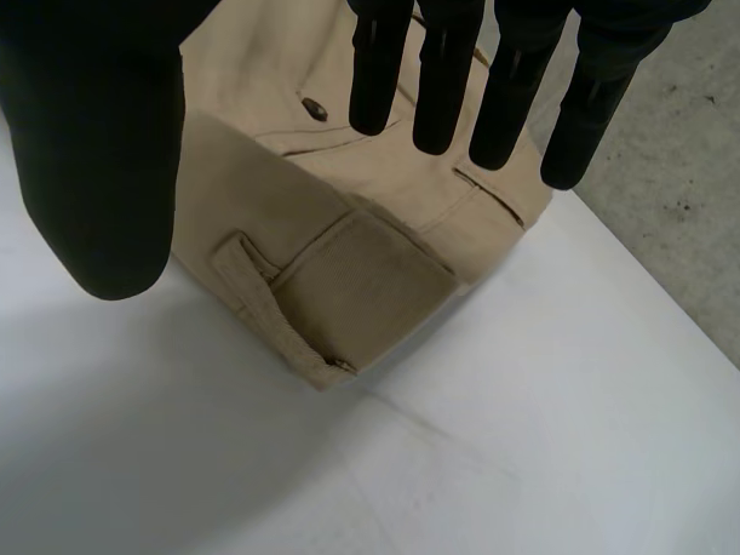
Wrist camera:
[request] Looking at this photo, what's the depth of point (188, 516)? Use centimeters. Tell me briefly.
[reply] Close to 12.1 centimetres.
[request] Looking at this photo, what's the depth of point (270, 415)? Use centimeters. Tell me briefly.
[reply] Close to 15.1 centimetres.
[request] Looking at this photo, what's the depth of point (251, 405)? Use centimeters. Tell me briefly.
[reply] Close to 14.9 centimetres.
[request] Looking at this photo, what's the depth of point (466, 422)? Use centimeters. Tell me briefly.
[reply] Close to 20.2 centimetres.
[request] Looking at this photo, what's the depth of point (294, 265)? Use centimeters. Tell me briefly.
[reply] Close to 16.8 centimetres.
